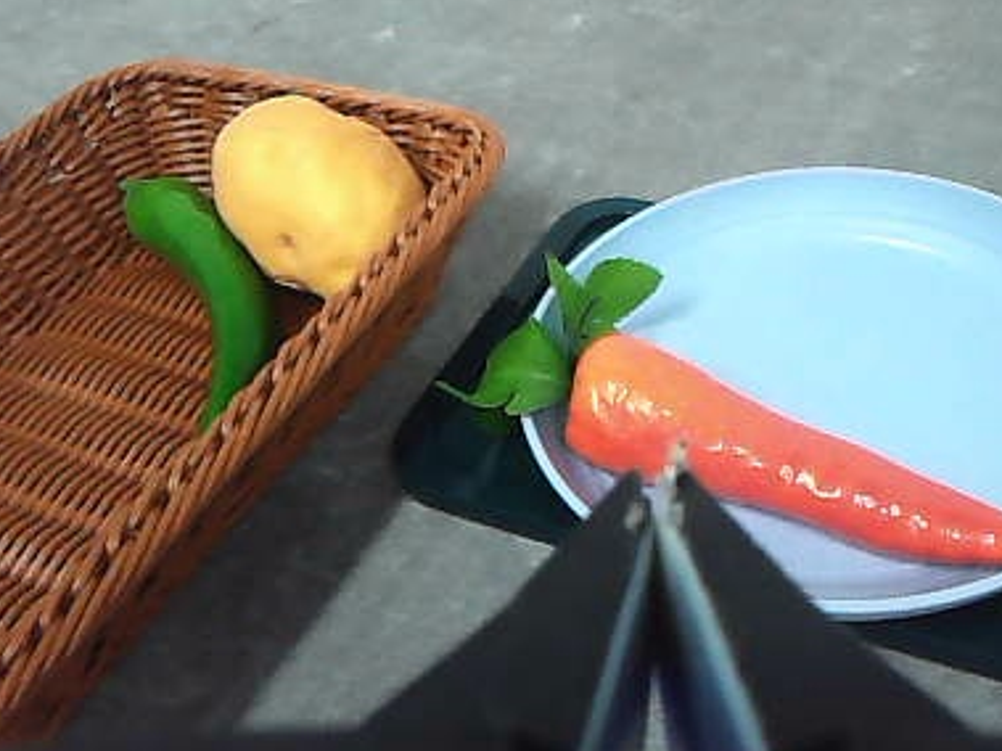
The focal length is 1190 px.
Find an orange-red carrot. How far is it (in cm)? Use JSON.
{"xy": [643, 400], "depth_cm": 34.3}
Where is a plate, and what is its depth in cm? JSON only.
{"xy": [918, 316], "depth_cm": 40.9}
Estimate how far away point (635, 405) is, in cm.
34.3
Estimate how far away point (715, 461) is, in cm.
33.5
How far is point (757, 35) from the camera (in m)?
0.593
